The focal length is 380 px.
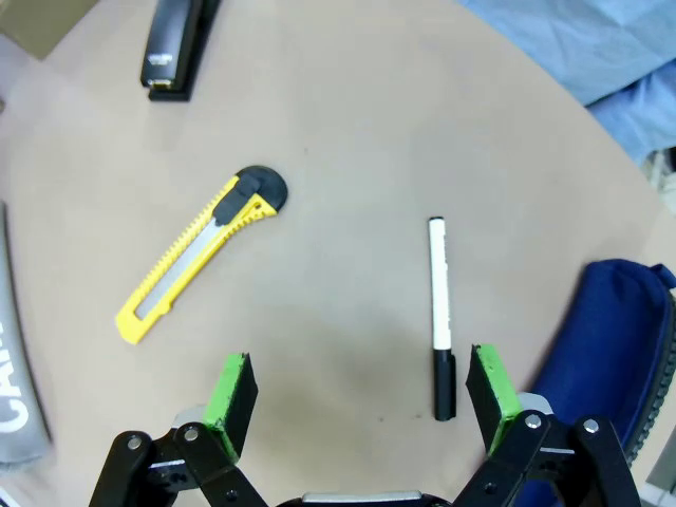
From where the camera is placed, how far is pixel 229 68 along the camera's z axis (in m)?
0.25

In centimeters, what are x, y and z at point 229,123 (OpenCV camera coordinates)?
(-7.5, -9.6, 24.9)

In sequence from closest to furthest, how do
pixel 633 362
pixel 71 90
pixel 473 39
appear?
pixel 633 362
pixel 71 90
pixel 473 39

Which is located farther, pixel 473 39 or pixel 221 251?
pixel 473 39

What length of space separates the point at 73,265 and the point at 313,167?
7.26 inches

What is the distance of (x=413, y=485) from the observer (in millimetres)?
238

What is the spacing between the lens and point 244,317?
0.24 metres

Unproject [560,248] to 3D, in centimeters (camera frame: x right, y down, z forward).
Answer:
(17.4, -1.0, 26.7)

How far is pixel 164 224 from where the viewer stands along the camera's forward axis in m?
0.24

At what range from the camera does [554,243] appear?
0.874ft

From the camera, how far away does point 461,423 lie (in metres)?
0.25

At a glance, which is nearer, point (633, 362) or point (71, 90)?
point (633, 362)

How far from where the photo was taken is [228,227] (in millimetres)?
234

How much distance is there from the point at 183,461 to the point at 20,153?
295mm

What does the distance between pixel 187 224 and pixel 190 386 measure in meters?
0.11

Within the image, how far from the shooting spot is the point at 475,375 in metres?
0.12

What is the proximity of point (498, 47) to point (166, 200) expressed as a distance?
299 millimetres
